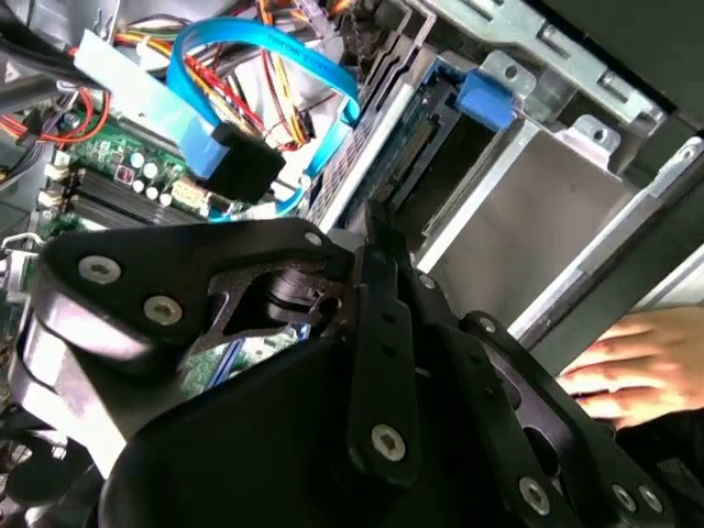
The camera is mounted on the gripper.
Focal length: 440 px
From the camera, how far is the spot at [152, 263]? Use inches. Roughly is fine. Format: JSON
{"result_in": 3}

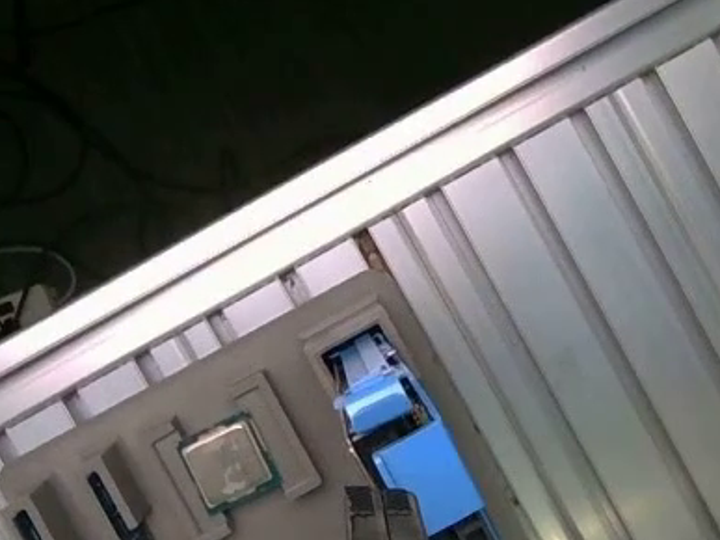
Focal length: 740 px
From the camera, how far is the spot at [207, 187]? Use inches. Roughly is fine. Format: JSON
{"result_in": 46}

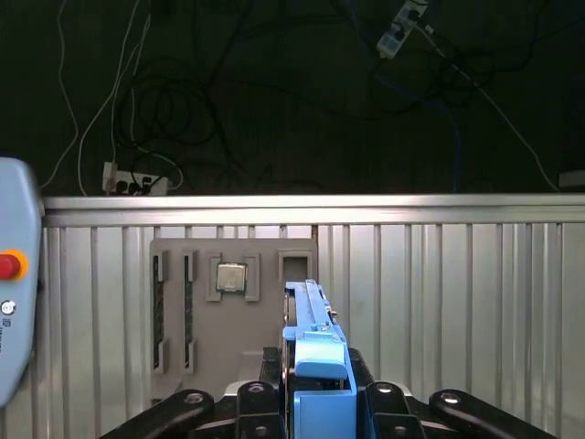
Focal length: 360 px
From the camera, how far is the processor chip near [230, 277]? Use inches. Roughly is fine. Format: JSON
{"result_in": 17}

